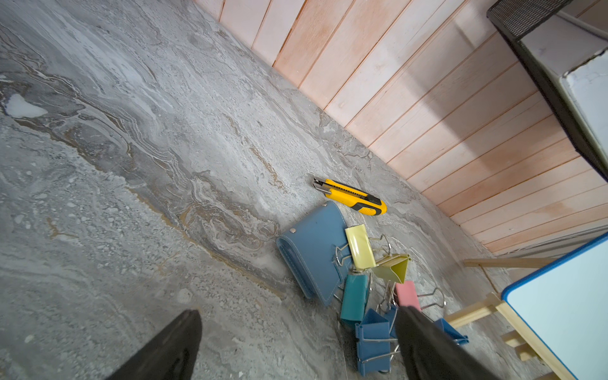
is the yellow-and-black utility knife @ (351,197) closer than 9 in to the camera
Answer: No
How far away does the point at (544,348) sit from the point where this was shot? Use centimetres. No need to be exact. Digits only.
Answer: 29
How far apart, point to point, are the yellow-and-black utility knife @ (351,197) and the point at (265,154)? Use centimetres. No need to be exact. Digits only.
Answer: 14
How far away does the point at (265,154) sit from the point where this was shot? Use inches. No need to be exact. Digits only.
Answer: 11
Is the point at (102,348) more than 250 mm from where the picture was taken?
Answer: No
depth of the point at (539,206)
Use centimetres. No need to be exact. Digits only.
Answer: 55
